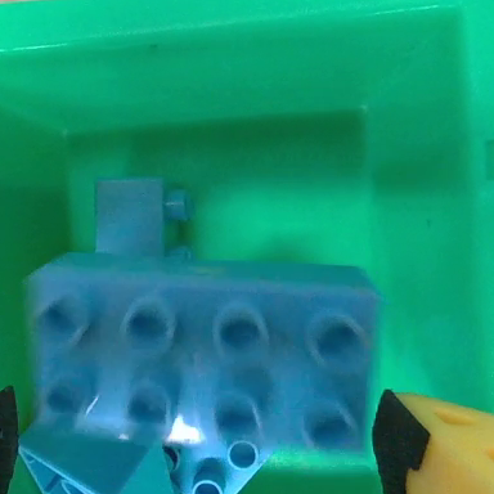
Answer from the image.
Input: What is the separation between the fingertips and the green bin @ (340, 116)? In millimetres, please. Answer in JSON.
Output: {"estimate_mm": 108}
